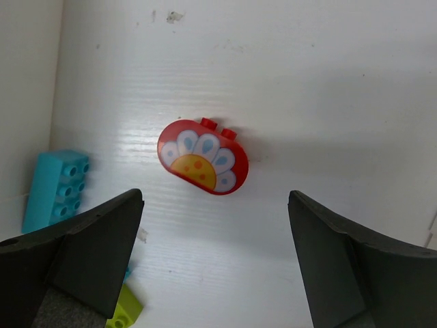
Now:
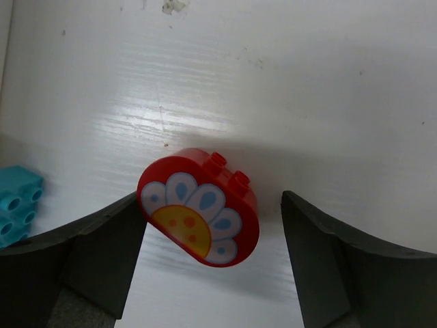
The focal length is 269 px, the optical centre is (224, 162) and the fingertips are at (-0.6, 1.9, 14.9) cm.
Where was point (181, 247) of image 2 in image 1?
[196, 185]
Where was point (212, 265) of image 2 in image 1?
[220, 194]
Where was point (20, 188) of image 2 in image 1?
[75, 160]
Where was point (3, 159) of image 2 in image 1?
[58, 146]
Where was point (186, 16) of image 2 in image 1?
[184, 23]
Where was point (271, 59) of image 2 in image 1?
[249, 45]
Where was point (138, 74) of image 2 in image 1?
[153, 68]
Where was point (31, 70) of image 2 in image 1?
[75, 77]
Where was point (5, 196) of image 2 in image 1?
[66, 166]
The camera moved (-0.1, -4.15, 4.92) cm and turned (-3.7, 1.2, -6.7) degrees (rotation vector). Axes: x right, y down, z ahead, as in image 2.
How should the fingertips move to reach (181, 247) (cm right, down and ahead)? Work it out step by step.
Same point in image 1: (196, 185)
Lens distortion: small
With the camera's turn undone = (196, 185) rotated by (3.7, -1.2, 6.7) degrees = (189, 164)
Parallax in y = 164 − 247 = -83 px
Pixels from centre = 164 − 162 = 2 px
Depth = (focal length × move down − pixels from centre × move ahead) ÷ parallax = (269 × (-4.15) − 2 × 4.92) ÷ (-83) = (-1116.35 − 9.84) ÷ (-83) = -1126.19 ÷ (-83) = 13.6 cm
Right of the camera = (x − centre x) × depth ÷ focal length = (181 − 224) × 13.6 ÷ 269 = -2.2 cm
Down from the camera = (y − centre y) × depth ÷ focal length = (247 − 162) × 13.6 ÷ 269 = 4.3 cm
Offset = (right, down, depth) − fingertips = (-2.2, 4.3, 13.6) − (-0.6, 1.9, 14.9) = (-1.6, 2.4, -1.3) cm
Between the fingers? maybe
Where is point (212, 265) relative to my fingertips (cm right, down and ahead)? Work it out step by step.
Same point in image 1: (220, 194)
Lens distortion: small
With the camera's turn undone = (220, 194) rotated by (3.7, -1.2, 6.7) degrees = (212, 176)
Parallax in y = 176 − 265 = -89 px
Pixels from centre = 176 − 162 = 14 px
Depth = (focal length × move down − pixels from centre × move ahead) ÷ parallax = (269 × (-4.15) − 14 × 4.92) ÷ (-89) = (-1116.35 − 68.88) ÷ (-89) = -1185.23 ÷ (-89) = 13.3 cm
Right of the camera = (x − centre x) × depth ÷ focal length = (212 − 224) × 13.3 ÷ 269 = -0.6 cm
Down from the camera = (y − centre y) × depth ÷ focal length = (265 − 162) × 13.3 ÷ 269 = 5.1 cm
Offset = (right, down, depth) − fingertips = (-0.6, 5.1, 13.3) − (-0.6, 1.9, 14.9) = (0.0, 3.2, -1.6) cm
Between the fingers? maybe
